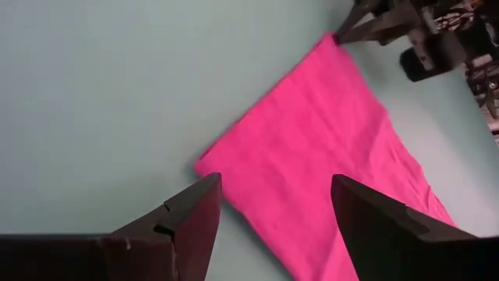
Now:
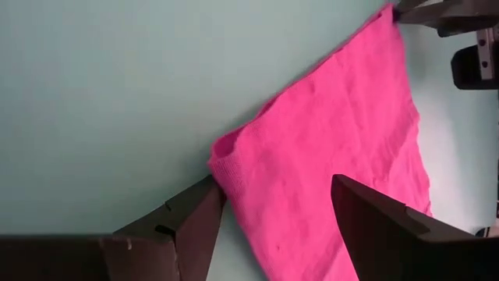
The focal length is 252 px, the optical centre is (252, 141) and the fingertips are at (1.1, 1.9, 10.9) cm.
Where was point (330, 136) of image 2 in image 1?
[302, 136]
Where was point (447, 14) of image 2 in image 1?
[374, 29]
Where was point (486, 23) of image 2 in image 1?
[407, 28]
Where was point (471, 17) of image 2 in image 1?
[395, 27]
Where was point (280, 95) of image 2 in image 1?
[247, 112]
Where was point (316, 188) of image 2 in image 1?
[300, 179]
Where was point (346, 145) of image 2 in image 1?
[320, 142]
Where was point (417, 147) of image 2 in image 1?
[397, 138]
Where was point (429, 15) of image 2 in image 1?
[362, 32]
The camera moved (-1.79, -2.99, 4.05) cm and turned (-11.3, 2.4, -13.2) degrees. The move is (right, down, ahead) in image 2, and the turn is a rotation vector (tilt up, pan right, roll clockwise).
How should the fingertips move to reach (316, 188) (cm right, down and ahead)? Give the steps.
Match in image 1: (300, 179)
Lens distortion: small
Without the rotation = (300, 179) rotated by (11.3, -2.4, 13.2) degrees = (285, 138)
Parallax in y = 138 - 188 = -50 px
Pixels from centre = 138 - 141 = -3 px
Depth = (focal length * move down - pixels from centre * move ahead) / parallax = (252 * (-2.99) - (-3) * 4.05) / (-50) = (-753.48 - (-12.15)) / (-50) = -741.33 / (-50) = 14.8 cm
Right of the camera = (x - centre x) * depth / focal length = (316 - 252) * 14.8 / 252 = 3.8 cm
Down from the camera = (y - centre y) * depth / focal length = (188 - 141) * 14.8 / 252 = 2.8 cm
Offset = (right, down, depth) - fingertips = (3.8, 2.8, 14.8) - (1.1, 1.9, 10.9) = (2.7, 0.9, 3.9) cm
Would closing now pinch that exact spot? no
